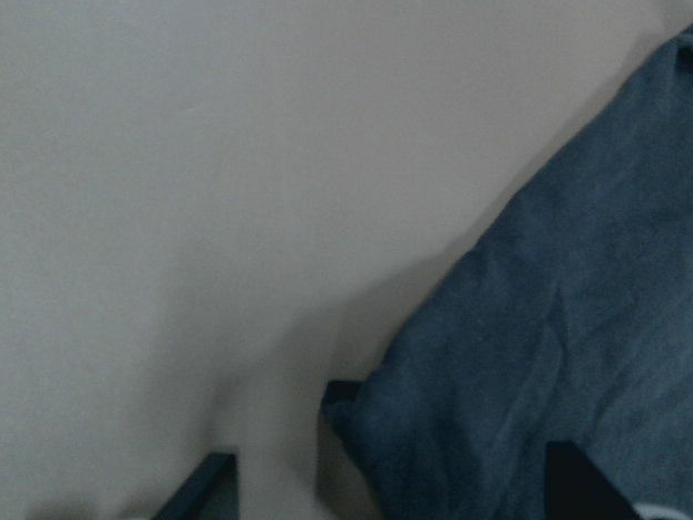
Given the spot at (x=654, y=106) and the spot at (x=220, y=373), return the one closer to the camera.
The spot at (x=220, y=373).
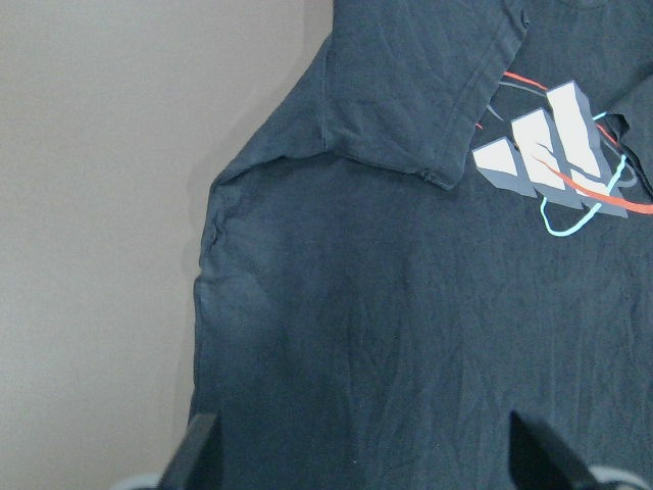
Given the spot at (x=554, y=115) and the spot at (x=352, y=448), return the one closer to the camera.
The spot at (x=352, y=448).
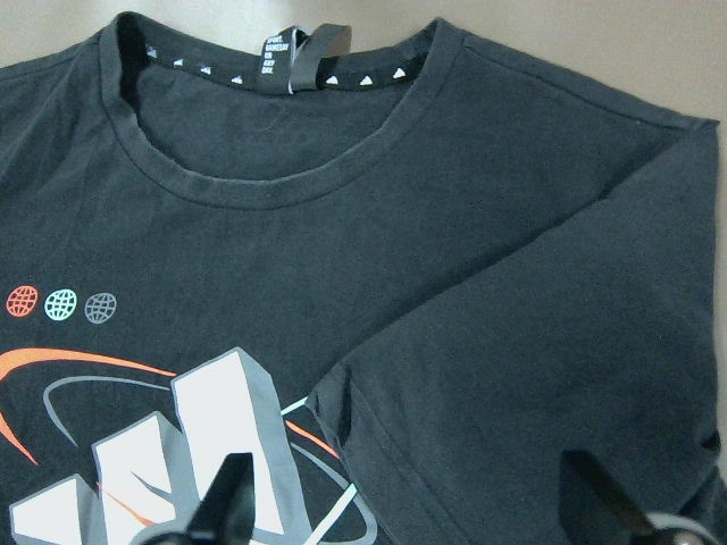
Given the spot at (x=465, y=430) and the spot at (x=241, y=483), return the one closer to the camera.
The spot at (x=241, y=483).
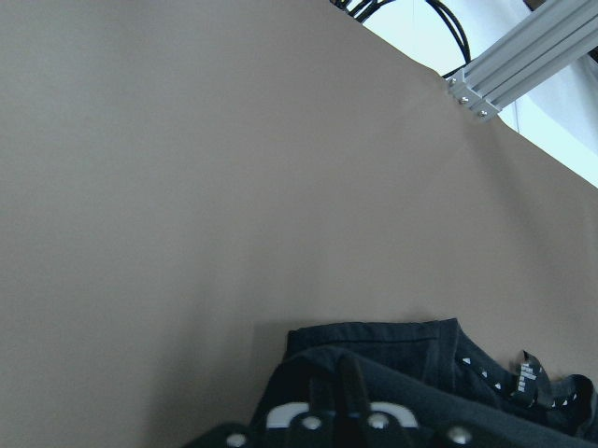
Given the spot at (x=65, y=156) and the spot at (x=189, y=55), return the one closer to the camera.
The spot at (x=65, y=156).
